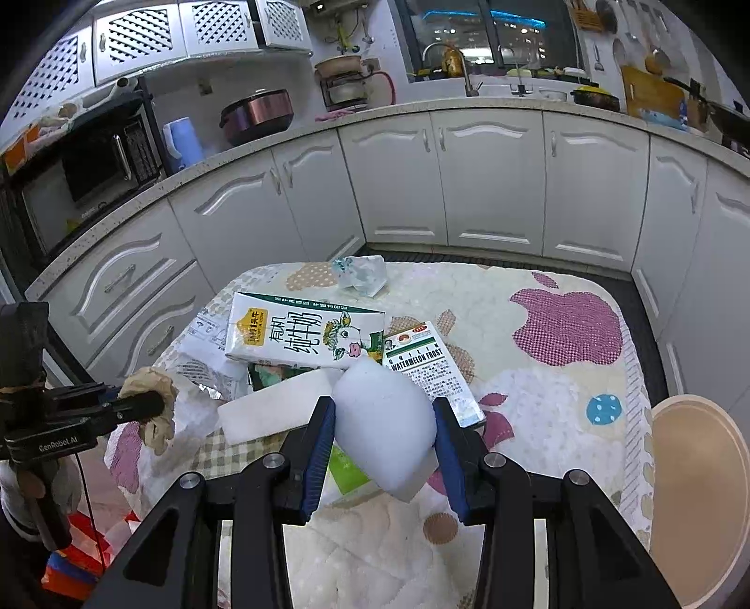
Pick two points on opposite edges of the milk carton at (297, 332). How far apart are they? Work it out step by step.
Real span ≈ 11.9 cm
Endpoints: (227, 324), (383, 343)
Span in pixels = √((383 − 227)² + (343 − 324)²) = 157 px
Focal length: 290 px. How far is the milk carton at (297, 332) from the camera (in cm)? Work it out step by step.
Depth = focal length × real span ÷ span in pixels = 290 × 11.9 ÷ 157 = 22.0 cm
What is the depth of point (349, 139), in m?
1.142
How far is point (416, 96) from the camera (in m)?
1.268
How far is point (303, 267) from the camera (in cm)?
43.5
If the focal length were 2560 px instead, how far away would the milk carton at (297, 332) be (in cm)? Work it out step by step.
Depth = focal length × real span ÷ span in pixels = 2560 × 11.9 ÷ 157 = 194.0 cm
